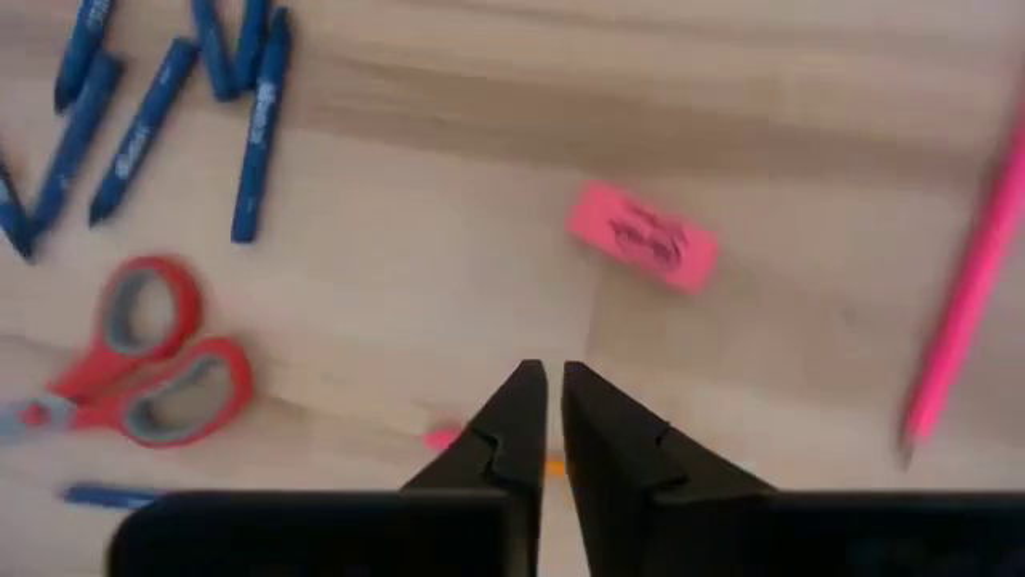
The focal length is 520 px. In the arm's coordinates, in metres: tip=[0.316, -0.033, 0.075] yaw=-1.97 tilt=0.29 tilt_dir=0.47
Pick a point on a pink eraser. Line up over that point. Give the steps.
Pink eraser: at (644, 236)
Going straight down, the gripper lands at: (588, 305)
Error right in the image ≈ 0.018 m
Error up in the image ≈ 0.025 m
Image right, in the arm's axes = (cos(yaw), sin(yaw)) = (cos(-1.97), sin(-1.97)) = (-0.389, -0.921)
Image up, in the arm's axes = (-sin(yaw), cos(yaw)) = (0.921, -0.389)
Move = error right × image right + error up × image up = 0.018 × (-0.389, -0.921) + 0.025 × (0.921, -0.389) = (0.016, -0.026) m
Goal = tip + move = (0.316, -0.033) + (0.016, -0.026) = (0.332, -0.059) m
Length of the move = √(0.016² + (-0.026)²) = 0.031 m
Lined up already (within 0.02 m)? 0.031 ≥ 0.02, so no
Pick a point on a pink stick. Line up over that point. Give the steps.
Pink stick: at (961, 305)
Going straight down, the gripper lands at: (588, 305)
Error right in the image ≈ 0.118 m
Error up in the image ≈ 0.005 m
Image right, in the arm's axes = (cos(yaw), sin(yaw)) = (cos(-1.97), sin(-1.97)) = (-0.389, -0.921)
Image up, in the arm's axes = (-sin(yaw), cos(yaw)) = (0.921, -0.389)
Move = error right × image right + error up × image up = 0.118 × (-0.389, -0.921) + 0.005 × (0.921, -0.389) = (-0.041, -0.111) m
Goal = tip + move = (0.316, -0.033) + (-0.041, -0.111) = (0.275, -0.144) m
Length of the move = √((-0.041)² + (-0.111)²) = 0.118 m
Lined up already (within 0.02 m)? 0.118 ≥ 0.02, so no
